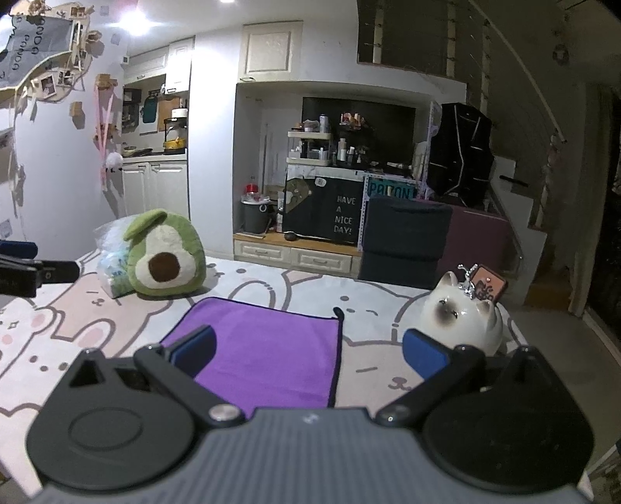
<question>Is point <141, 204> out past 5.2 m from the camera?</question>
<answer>No</answer>
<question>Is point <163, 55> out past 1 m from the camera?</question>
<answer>Yes</answer>
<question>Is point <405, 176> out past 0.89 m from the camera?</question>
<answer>Yes</answer>
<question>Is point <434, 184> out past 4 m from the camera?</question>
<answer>No</answer>
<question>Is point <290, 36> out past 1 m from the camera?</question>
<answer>Yes</answer>
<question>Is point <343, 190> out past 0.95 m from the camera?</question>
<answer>Yes</answer>
